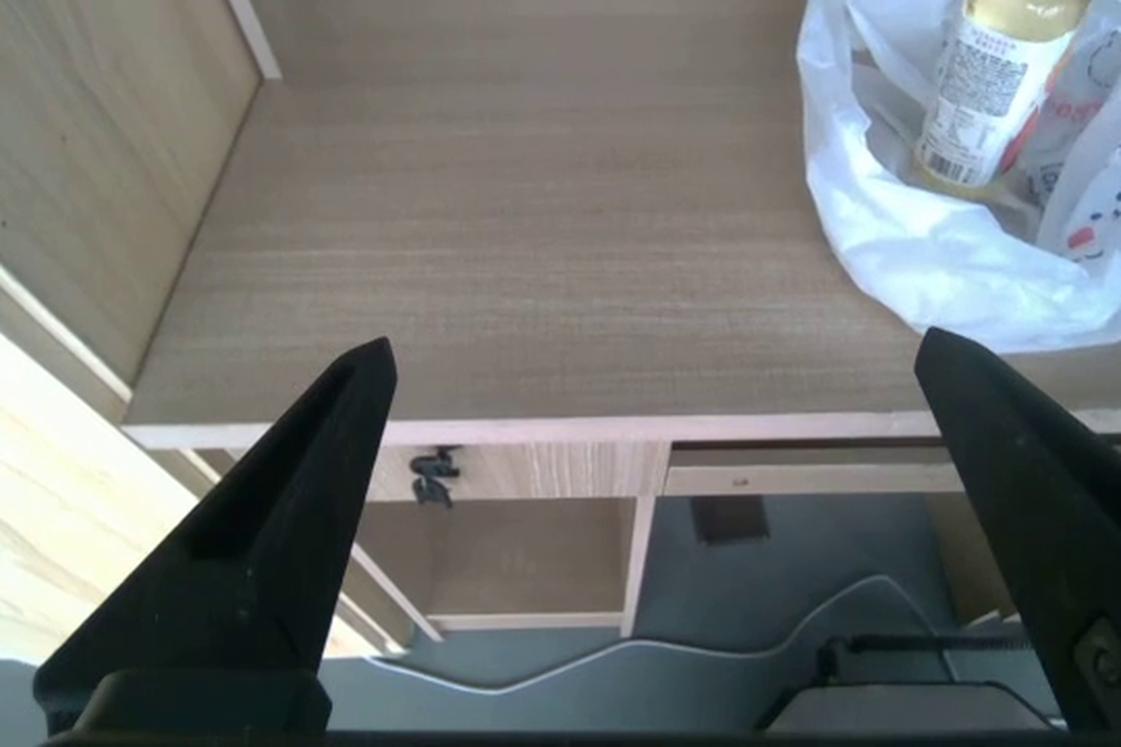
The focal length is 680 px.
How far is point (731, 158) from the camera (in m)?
0.489
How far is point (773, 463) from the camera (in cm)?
46.8
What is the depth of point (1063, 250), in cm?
38.2
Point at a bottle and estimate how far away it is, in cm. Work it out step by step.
Position in the image: (995, 84)
Edges: (941, 60), (1036, 107)
Apparent size = √((1036 - 941)² + (107 - 60)²) = 106 px
True size ≈ 6.3 cm
Depth = focal length · true size / apparent size = 680 · 6.3 / 106 = 40.4 cm
